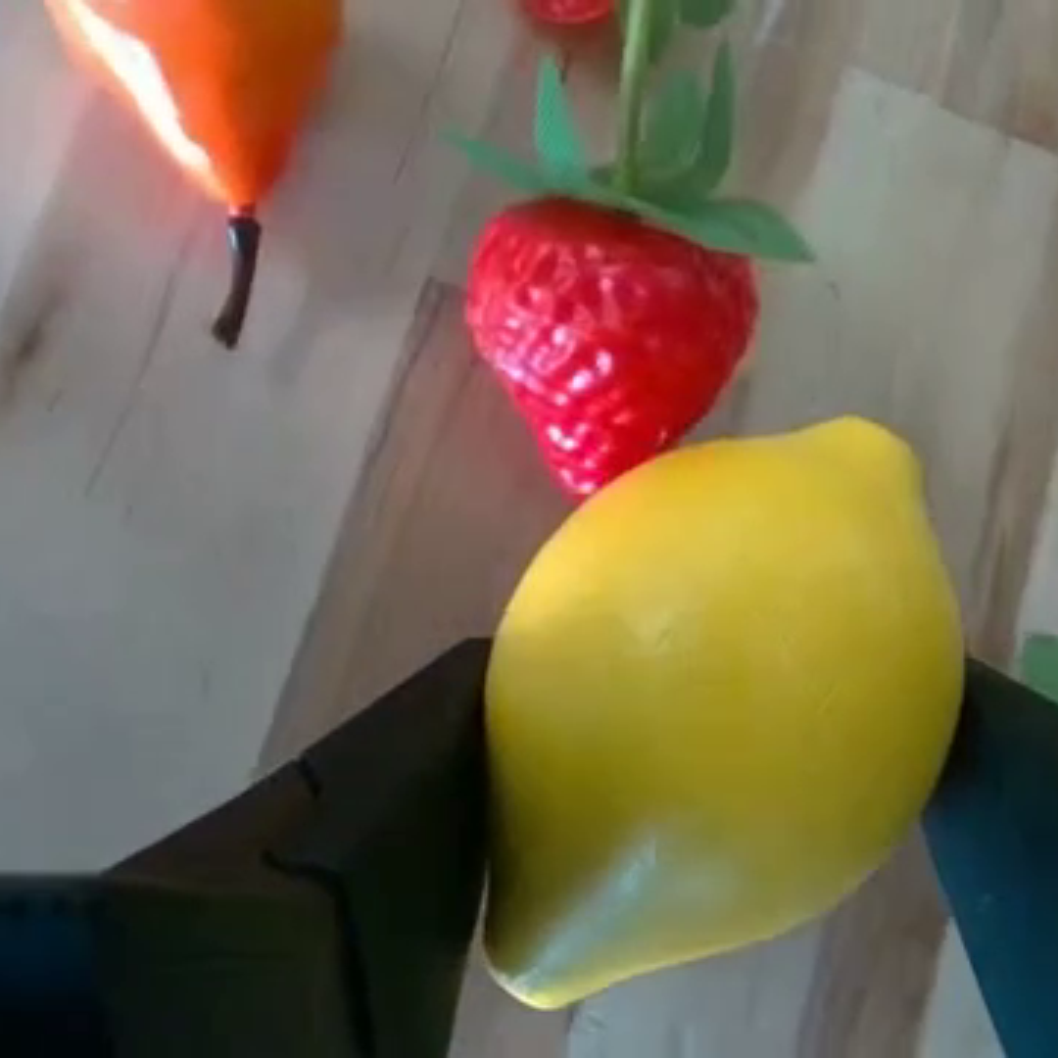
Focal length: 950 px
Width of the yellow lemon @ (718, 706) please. 4.3 cm
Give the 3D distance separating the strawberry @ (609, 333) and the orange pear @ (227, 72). 4.8 cm
